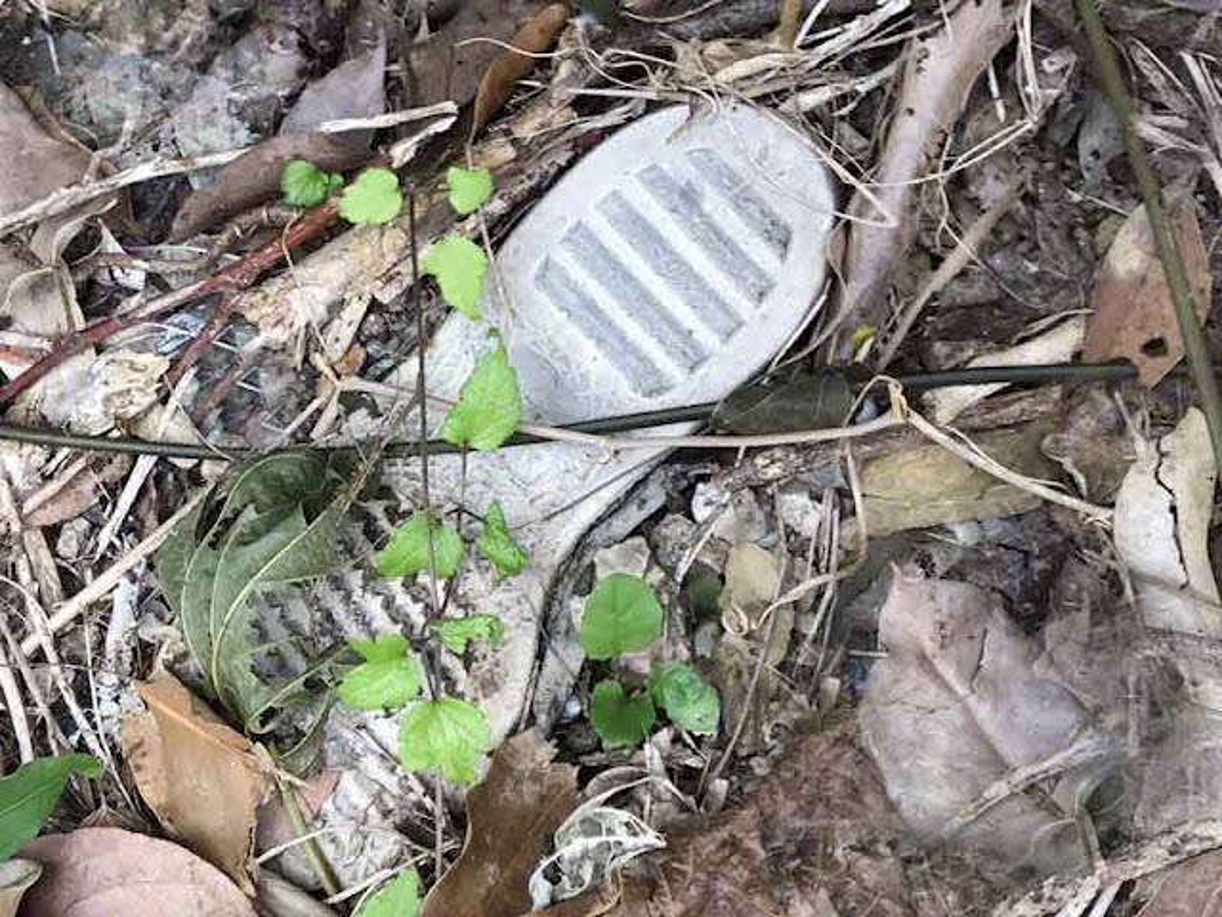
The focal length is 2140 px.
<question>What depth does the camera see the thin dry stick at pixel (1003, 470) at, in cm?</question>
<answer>58.5 centimeters</answer>
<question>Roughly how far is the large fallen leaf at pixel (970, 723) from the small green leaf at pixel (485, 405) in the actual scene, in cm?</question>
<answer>15.5 centimeters</answer>
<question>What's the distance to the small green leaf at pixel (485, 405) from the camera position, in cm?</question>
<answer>56.7 centimeters</answer>
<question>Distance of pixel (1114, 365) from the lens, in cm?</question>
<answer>58.4 centimeters</answer>
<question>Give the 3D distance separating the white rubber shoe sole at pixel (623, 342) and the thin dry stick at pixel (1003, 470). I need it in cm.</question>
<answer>11.2 centimeters</answer>
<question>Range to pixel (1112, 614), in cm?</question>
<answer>58.0 centimeters</answer>
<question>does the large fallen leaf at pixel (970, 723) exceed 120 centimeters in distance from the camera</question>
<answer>No</answer>
